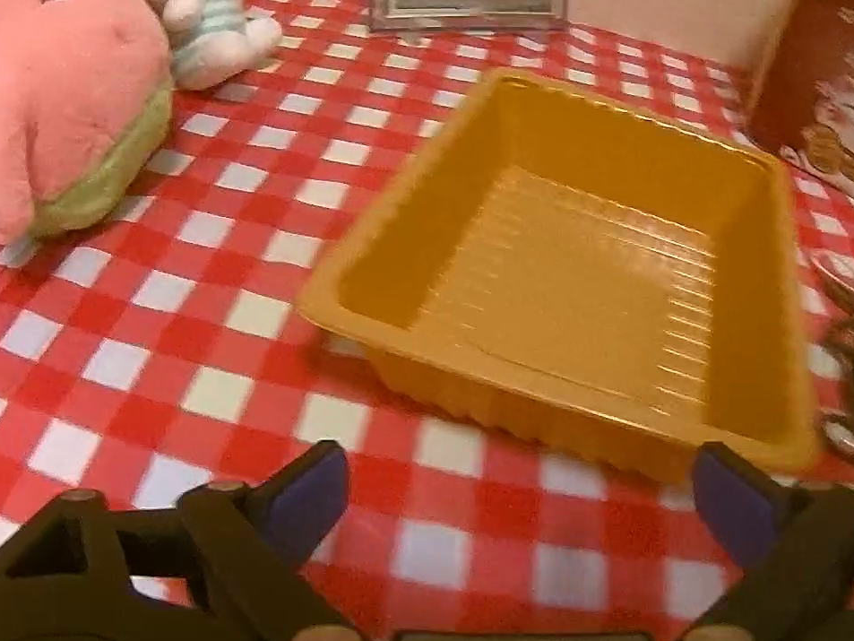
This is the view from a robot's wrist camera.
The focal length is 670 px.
Would the yellow plastic tray at (573, 272) be left of centre in a horizontally flipped copy of this image? yes
If arms enter from the left and right edges of the photo and the nearer arm always does the grasp, should the left arm take the pink plush toy? yes
Suppose a sheet of paper hides the photo's left half. Would most of the pink plush toy be hidden? yes
